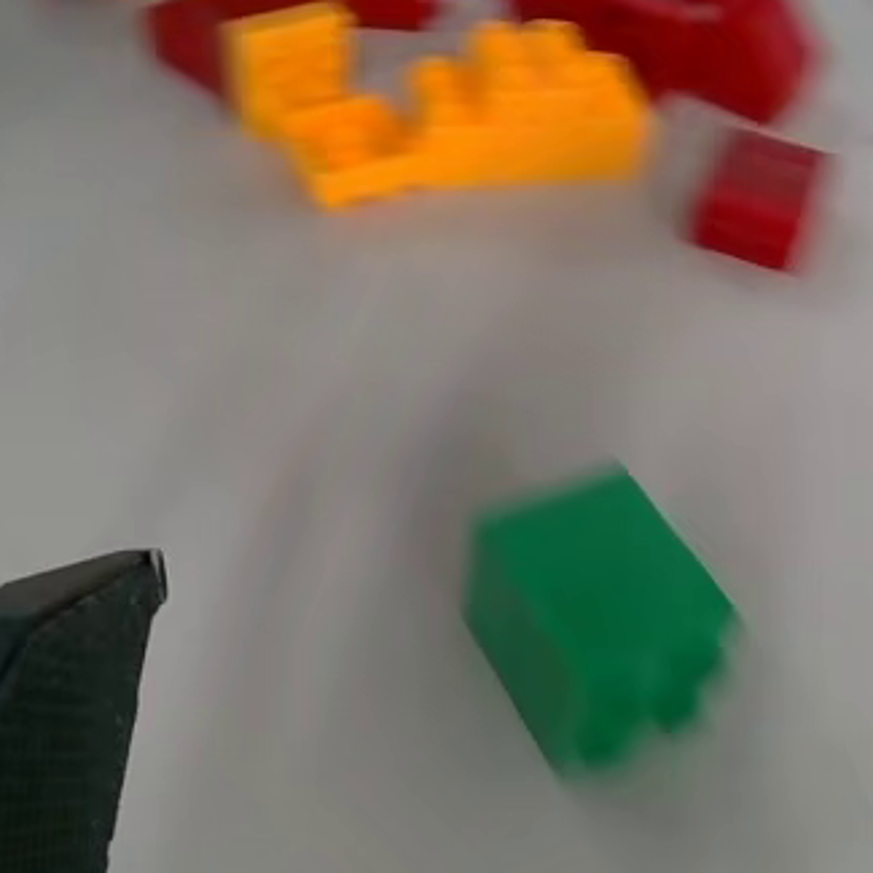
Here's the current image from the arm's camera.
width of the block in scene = 4.2 cm
